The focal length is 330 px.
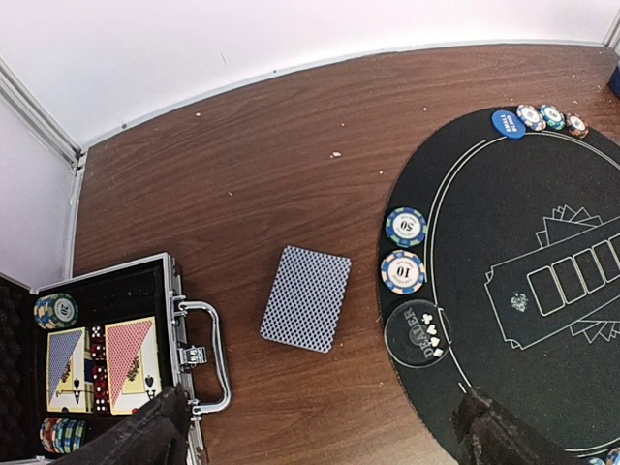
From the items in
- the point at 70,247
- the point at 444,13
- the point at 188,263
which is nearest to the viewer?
the point at 188,263

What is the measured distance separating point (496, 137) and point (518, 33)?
320 millimetres

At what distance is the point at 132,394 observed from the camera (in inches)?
9.70

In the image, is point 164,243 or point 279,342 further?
point 164,243

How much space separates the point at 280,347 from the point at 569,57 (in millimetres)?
699

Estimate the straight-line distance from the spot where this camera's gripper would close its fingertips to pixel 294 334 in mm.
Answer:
181

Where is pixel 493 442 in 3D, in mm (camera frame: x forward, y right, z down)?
(70, 49, 56)

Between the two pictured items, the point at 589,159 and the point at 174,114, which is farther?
the point at 174,114

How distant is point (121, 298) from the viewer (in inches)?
11.96

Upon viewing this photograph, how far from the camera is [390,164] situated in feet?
1.147

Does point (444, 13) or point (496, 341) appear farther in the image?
point (444, 13)

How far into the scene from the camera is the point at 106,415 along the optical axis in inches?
9.51

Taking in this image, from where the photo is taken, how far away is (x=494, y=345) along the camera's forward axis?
0.259 m

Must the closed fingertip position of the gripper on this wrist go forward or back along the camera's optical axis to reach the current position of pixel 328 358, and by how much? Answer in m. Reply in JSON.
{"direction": "forward", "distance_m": 0.180}

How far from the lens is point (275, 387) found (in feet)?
0.875

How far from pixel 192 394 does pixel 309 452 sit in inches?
4.60

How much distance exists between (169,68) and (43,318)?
37.5 cm

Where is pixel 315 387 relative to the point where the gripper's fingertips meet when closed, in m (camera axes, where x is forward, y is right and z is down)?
(0.171, -0.004, 0.074)

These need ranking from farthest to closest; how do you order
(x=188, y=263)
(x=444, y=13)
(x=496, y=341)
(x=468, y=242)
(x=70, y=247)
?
1. (x=444, y=13)
2. (x=70, y=247)
3. (x=188, y=263)
4. (x=468, y=242)
5. (x=496, y=341)

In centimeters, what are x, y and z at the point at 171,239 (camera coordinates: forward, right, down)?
(33.7, -16.3, -0.2)

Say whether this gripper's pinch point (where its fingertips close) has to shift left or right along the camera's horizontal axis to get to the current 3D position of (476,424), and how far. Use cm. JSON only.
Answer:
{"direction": "right", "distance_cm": 4.7}

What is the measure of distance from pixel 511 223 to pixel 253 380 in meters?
0.301

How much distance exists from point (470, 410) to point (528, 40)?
673mm

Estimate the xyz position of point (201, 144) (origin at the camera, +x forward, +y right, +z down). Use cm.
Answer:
(39.2, -15.2, -12.6)

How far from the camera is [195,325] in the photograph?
11.60 inches

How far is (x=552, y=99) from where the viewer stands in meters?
0.381

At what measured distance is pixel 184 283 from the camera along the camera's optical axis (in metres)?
0.315
